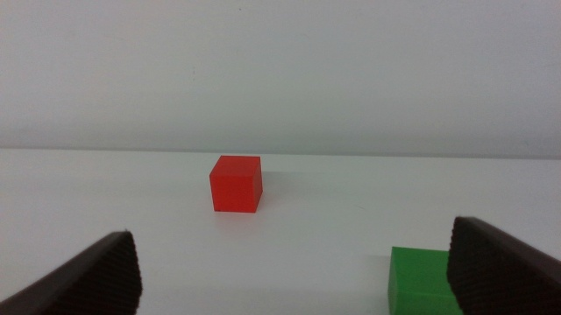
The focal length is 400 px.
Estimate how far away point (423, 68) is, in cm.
58.0
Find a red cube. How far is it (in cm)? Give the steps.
Position in the image: (235, 184)
Opposite edges: (236, 156), (236, 212)
Apparent size = 212 - 156 = 56 px
Real size ≈ 6.7 cm
Distance from the camera = focal length · real size / apparent size = 400 · 6.7 / 56 = 47.9 cm
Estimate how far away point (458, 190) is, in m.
0.48
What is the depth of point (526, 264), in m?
0.09
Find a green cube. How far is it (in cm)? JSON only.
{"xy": [422, 279], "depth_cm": 28.2}
